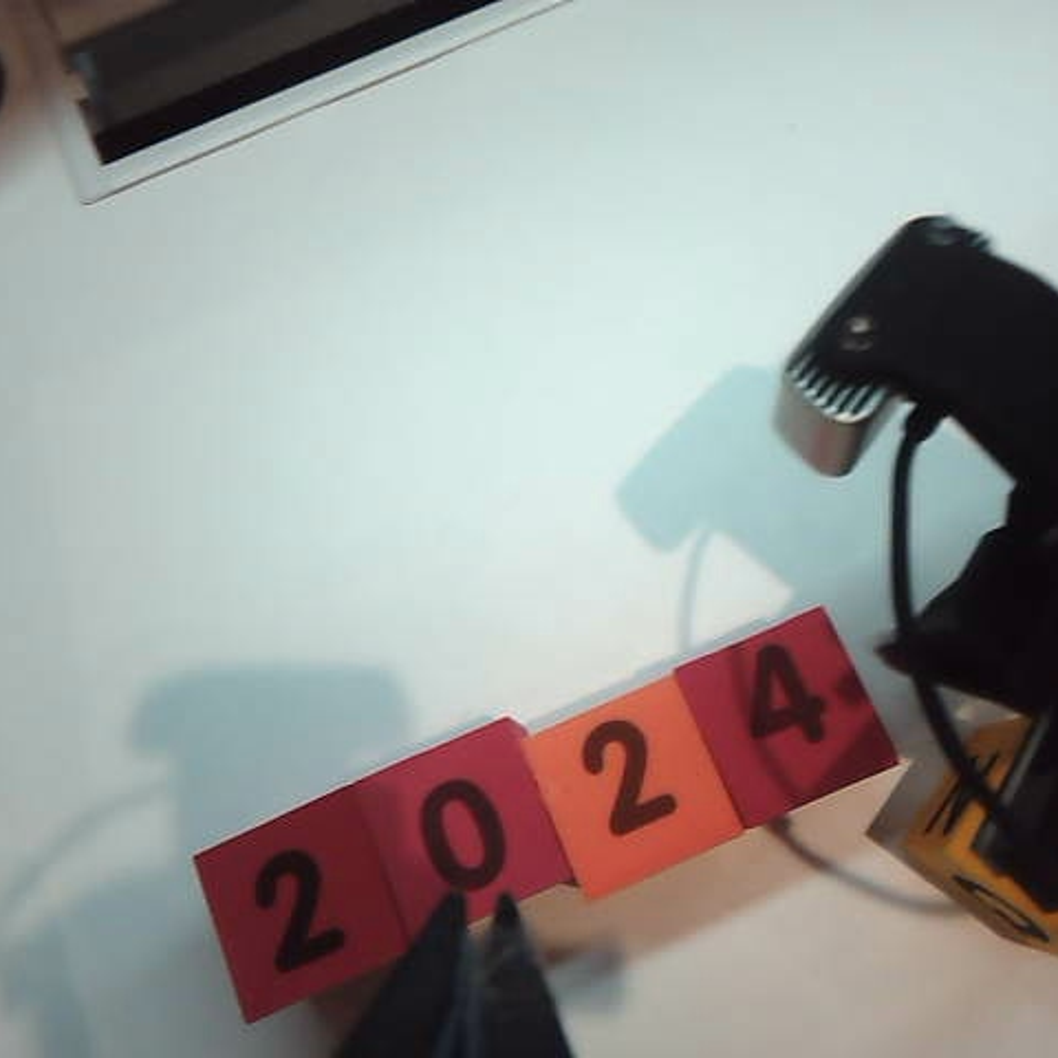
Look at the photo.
Is a small rightward camera yaw a good way to centre the pinkish-red block at pixel (787, 721)? yes
From the camera's spot, on which side of the orange block at pixel (627, 772) should I tell someone to look for the pinkish-red block at pixel (787, 721), left or right? right
